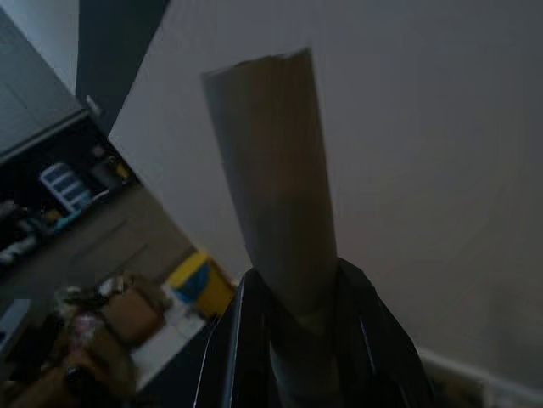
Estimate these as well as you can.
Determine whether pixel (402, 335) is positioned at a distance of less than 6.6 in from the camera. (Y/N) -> Y
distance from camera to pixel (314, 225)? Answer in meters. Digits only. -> 0.078
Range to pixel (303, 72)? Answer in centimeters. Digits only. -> 6.7
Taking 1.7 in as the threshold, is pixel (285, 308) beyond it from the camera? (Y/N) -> Y
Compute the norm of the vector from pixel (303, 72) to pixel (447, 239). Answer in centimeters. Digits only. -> 51.0
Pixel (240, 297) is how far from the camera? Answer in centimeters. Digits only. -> 8.9
